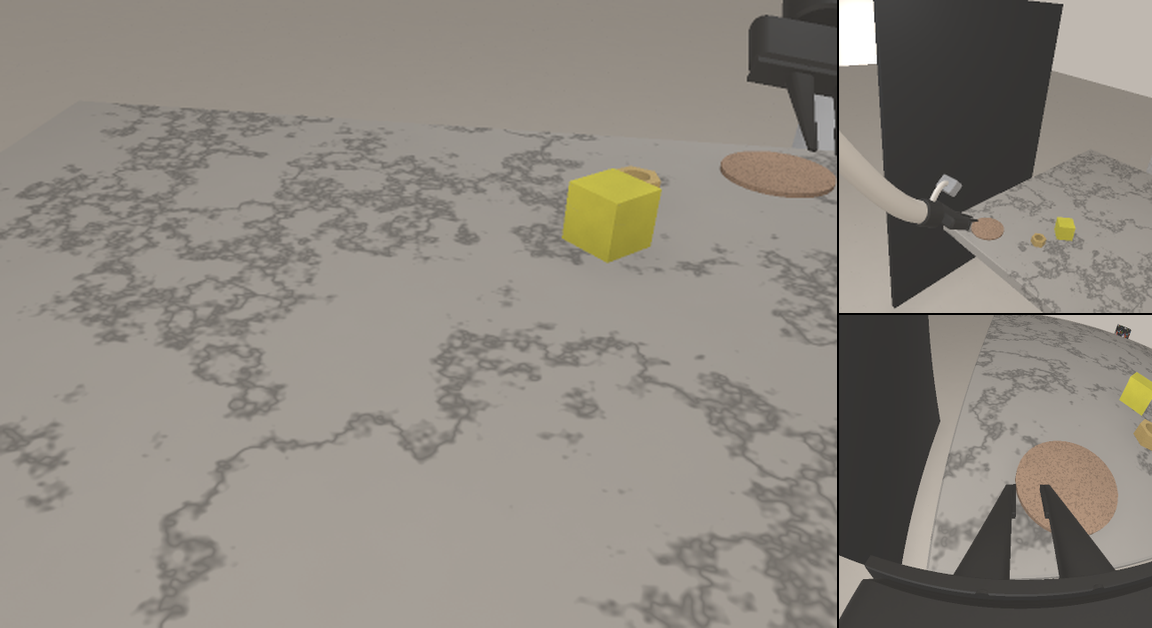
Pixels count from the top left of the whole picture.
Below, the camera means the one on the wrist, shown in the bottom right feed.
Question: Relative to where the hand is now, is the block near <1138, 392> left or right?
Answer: right

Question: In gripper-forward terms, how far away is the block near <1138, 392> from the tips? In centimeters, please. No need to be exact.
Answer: 13cm

